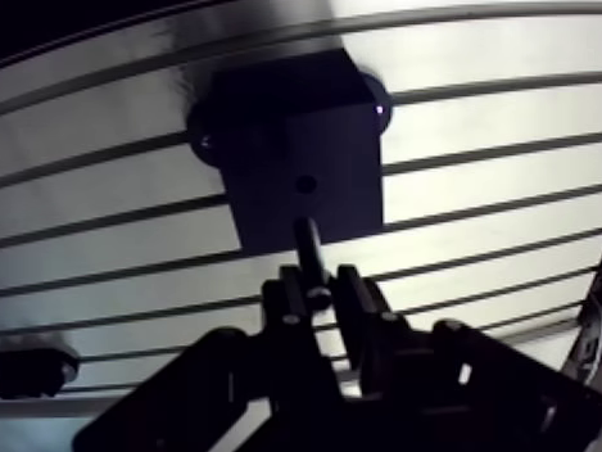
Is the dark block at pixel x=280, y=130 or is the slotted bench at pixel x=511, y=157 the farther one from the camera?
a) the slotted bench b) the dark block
a
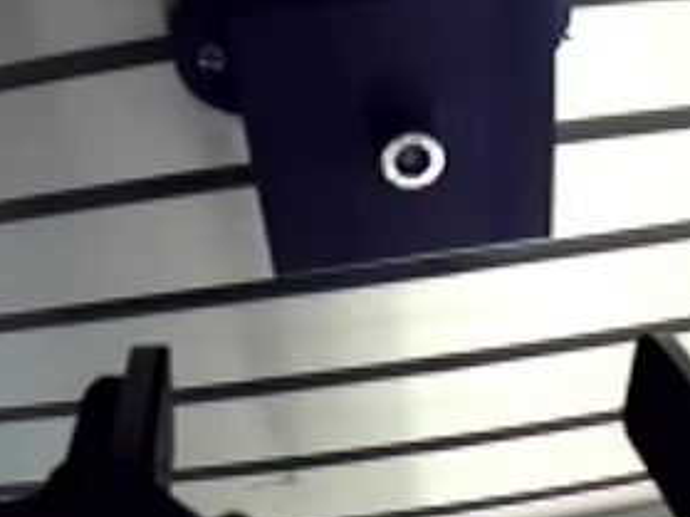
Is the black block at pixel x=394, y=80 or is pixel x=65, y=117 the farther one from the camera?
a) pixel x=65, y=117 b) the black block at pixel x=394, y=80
a
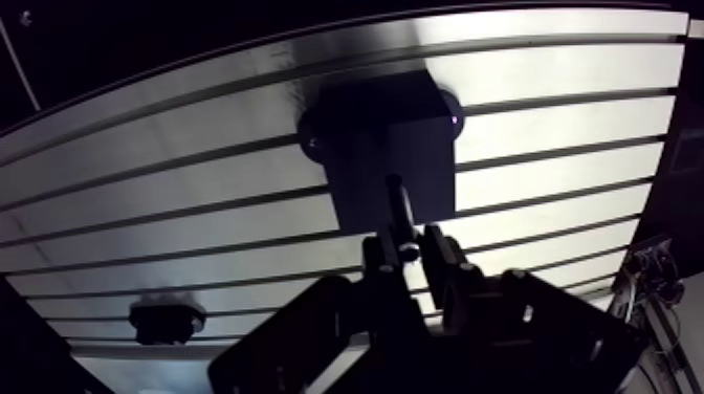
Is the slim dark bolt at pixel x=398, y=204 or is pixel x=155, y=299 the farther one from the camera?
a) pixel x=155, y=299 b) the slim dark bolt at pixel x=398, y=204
a
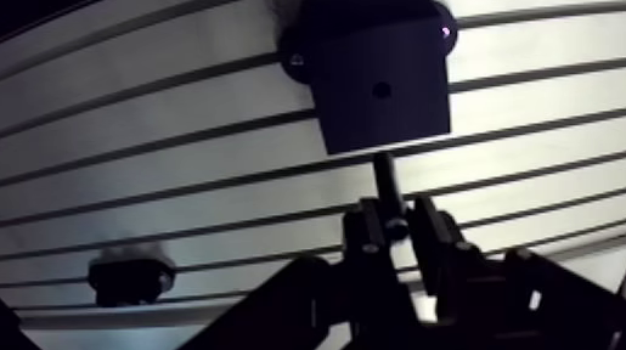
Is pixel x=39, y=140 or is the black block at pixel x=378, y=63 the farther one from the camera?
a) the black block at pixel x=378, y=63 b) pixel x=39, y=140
b
